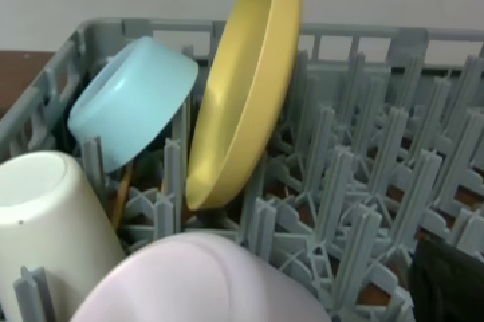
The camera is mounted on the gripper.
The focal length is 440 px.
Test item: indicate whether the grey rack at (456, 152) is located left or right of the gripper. Right
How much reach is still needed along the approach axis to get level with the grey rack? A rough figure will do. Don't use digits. Twenty-two centimetres
